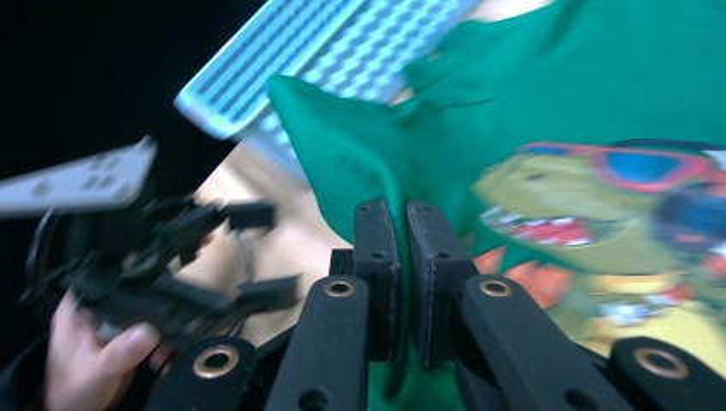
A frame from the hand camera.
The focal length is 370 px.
I want the depth gap: how far behind the cartoon dinosaur at (x=591, y=206) is the spot at (x=165, y=83)?
Options: 1398 millimeters | 898 millimeters | 370 millimeters | 577 millimeters
370 millimeters
what is distance between the spot at (x=225, y=220) and the cartoon dinosaur at (x=591, y=206)
Options: 234 millimeters | 127 millimeters
234 millimeters
The spot at (x=452, y=108) to the spot at (x=165, y=83), how far?
Options: 149 millimeters | 218 millimeters | 468 millimeters | 319 millimeters
468 millimeters
Judge whether the spot at (x=709, y=199) lies more than 300 millimeters away from the camera.
Options: No | Yes
No
Okay, how far behind the spot at (x=670, y=298) does the spot at (x=249, y=269) sit?
Options: 154 millimeters | 55 millimeters | 33 millimeters | 92 millimeters
154 millimeters
Need depth of the spot at (x=163, y=256) from the camera.
Options: 114 millimeters | 232 millimeters | 472 millimeters
232 millimeters
Need depth of the spot at (x=225, y=220) from the camera.
Options: 277 millimeters | 439 millimeters
277 millimeters
